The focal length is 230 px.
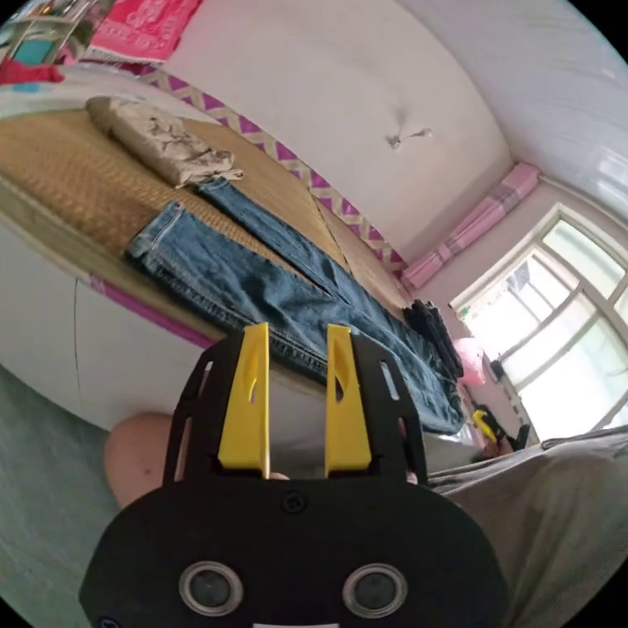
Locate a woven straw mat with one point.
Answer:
(59, 167)

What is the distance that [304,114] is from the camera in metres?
1.98

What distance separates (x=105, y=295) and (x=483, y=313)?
10.560 ft

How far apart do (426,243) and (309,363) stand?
3518 mm

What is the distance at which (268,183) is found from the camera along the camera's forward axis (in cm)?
111.7

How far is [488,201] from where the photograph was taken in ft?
8.26

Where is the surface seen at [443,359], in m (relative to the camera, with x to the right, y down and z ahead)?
(0.770, 0.260, 1.245)

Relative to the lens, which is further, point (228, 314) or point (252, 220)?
point (252, 220)

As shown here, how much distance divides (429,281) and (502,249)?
3.653ft

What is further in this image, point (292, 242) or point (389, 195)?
point (389, 195)

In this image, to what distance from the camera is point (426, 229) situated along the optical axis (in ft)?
10.06

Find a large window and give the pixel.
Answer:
(562, 333)

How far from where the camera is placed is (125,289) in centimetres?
22.7

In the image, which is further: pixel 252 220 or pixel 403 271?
pixel 403 271

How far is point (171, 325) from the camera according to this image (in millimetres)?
263

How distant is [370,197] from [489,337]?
2223 mm

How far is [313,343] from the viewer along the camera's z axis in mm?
384

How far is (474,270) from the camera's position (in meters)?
2.60

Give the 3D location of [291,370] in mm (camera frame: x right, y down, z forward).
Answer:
(-34, 88, 352)
